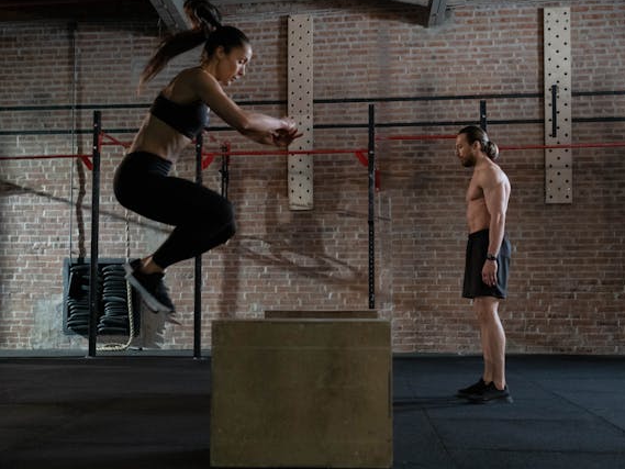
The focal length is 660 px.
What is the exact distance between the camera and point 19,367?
17.1ft

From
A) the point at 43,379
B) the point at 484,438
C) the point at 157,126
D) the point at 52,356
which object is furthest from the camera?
the point at 52,356

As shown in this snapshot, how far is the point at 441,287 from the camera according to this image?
6171mm

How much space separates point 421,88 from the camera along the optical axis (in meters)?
6.32

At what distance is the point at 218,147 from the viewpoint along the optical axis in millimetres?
6519

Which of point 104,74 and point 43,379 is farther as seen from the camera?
point 104,74

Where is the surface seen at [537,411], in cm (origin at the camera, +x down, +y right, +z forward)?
(89, 113, 335)

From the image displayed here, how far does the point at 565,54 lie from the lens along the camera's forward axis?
6.16 meters

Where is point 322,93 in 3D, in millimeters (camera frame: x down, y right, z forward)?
(-1370, 96, 6401)

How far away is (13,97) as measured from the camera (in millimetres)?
6760

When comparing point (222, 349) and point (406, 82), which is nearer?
point (222, 349)

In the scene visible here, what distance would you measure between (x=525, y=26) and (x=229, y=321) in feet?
16.9

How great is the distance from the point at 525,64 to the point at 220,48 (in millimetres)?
4652

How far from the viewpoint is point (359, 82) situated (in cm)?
640

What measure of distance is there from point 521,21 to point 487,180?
133 inches

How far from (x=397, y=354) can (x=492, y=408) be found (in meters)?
2.64

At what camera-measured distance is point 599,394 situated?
12.7ft

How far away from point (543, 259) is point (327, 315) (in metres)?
3.58

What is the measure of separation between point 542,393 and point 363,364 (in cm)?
206

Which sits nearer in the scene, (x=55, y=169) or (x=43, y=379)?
(x=43, y=379)

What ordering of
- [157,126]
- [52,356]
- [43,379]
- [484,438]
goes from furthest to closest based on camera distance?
[52,356] → [43,379] → [484,438] → [157,126]

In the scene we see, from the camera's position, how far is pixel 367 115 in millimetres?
6368

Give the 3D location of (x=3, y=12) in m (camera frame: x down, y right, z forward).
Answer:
(-2.31, -3.22, 6.80)
